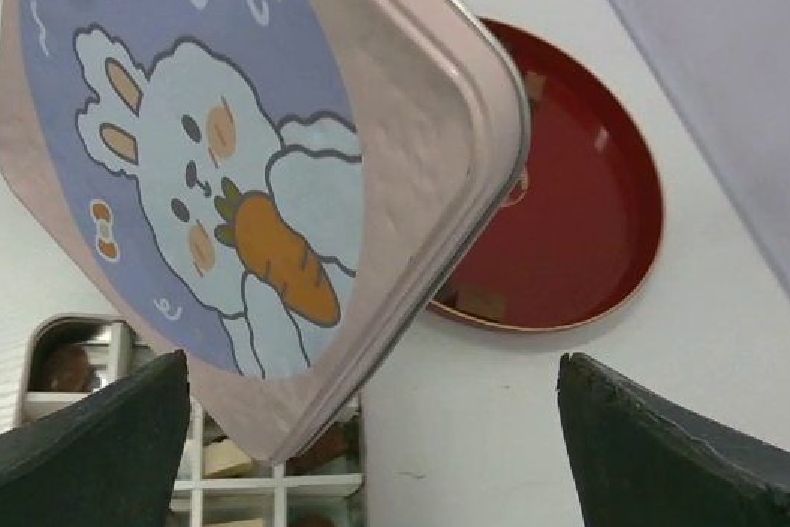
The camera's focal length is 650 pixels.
Input: How far apart sideways are the gripper tips and the lid seen at (261, 125), and in what direction?
Output: left: 2.9 centimeters
Input: Would the hand remain short of the lid seen at (261, 125) following a 14 centimeters forward move along its axis? True or false?
Output: false
